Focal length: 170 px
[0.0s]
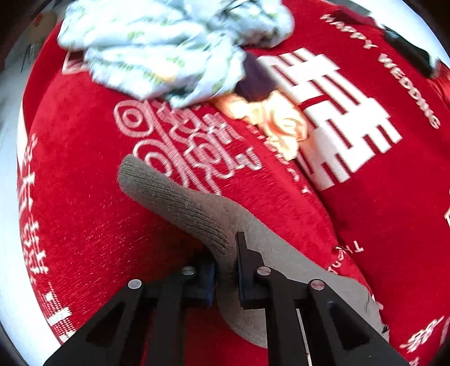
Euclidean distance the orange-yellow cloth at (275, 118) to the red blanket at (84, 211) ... 0.365 metres
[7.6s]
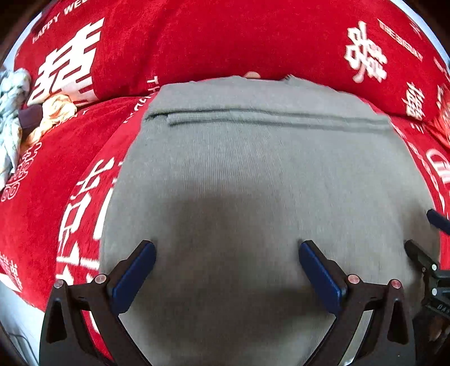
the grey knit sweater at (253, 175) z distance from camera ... 0.142 metres
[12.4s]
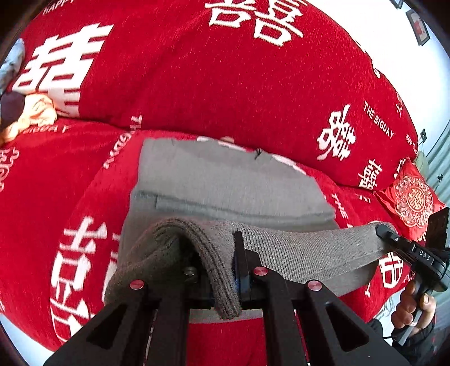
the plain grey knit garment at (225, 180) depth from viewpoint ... 0.320 metres
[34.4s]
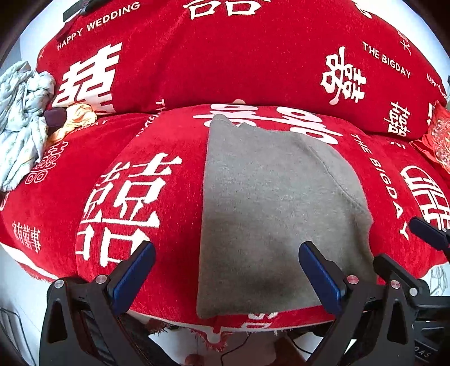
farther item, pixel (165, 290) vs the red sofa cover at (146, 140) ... the red sofa cover at (146, 140)
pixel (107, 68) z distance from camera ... 0.371 metres
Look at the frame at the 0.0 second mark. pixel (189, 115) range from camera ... 0.236 metres
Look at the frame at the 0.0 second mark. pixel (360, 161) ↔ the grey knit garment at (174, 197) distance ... 0.378 metres
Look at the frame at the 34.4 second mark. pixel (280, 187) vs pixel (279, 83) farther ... pixel (279, 83)
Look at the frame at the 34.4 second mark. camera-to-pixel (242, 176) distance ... 0.189 metres
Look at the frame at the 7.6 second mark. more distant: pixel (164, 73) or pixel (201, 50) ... pixel (164, 73)
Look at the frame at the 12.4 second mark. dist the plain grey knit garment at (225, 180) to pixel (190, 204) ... 0.099 metres
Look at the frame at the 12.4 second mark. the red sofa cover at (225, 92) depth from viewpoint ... 0.347 metres
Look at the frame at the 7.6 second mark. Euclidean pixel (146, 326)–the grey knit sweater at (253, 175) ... 0.140 metres
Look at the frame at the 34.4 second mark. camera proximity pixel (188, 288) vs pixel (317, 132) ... pixel (188, 288)
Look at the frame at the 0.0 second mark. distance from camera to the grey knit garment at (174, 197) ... 0.078 metres
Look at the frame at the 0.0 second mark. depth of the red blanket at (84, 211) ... 0.109 metres
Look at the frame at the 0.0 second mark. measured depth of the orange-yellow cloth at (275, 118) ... 0.339 metres
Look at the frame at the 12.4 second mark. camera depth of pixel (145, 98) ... 0.335 metres
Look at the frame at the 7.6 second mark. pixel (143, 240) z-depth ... 0.111 metres
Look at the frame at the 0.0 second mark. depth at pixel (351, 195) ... 0.304 metres
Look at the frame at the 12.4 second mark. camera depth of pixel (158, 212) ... 0.227 metres
